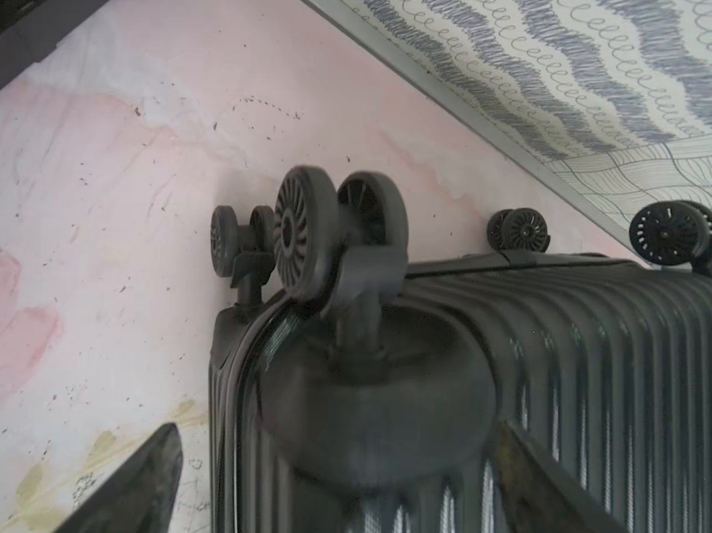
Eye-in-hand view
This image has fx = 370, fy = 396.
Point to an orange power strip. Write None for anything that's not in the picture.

None

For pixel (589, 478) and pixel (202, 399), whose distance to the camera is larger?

pixel (202, 399)

